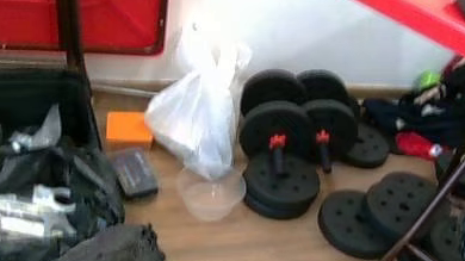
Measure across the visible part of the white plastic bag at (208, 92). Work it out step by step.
True size ~ 33.4 cm
Edge pixels: (180, 157), (232, 41)
Apparent size = sqrt((232 - 180)**2 + (157 - 41)**2) = 127 px
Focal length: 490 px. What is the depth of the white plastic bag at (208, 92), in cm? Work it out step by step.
Distance from the camera = focal length * true size / apparent size = 490 * 33.4 / 127 = 128.9 cm
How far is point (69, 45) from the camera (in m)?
1.187
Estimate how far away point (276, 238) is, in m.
1.171
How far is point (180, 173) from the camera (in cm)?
126.7
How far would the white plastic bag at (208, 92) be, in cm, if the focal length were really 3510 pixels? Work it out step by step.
Distance from the camera = focal length * true size / apparent size = 3510 * 33.4 / 127 = 923.1 cm
